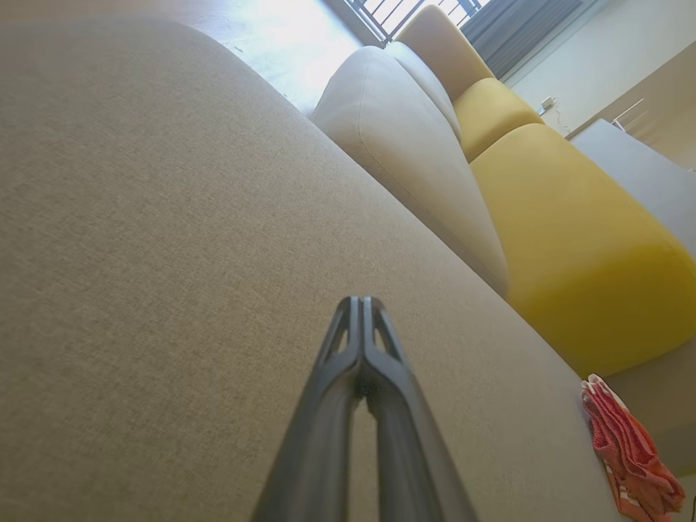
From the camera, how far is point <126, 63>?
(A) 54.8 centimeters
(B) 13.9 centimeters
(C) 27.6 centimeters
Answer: (C) 27.6 centimeters
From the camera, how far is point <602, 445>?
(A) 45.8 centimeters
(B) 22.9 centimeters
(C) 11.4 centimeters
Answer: (A) 45.8 centimeters
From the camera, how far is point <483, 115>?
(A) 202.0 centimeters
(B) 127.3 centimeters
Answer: (A) 202.0 centimeters
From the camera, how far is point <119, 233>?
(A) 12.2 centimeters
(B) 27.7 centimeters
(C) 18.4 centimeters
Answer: (C) 18.4 centimeters
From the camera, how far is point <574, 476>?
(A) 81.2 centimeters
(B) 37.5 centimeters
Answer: (B) 37.5 centimeters
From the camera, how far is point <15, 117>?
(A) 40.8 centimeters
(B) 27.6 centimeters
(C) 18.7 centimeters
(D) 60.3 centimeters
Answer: (C) 18.7 centimeters
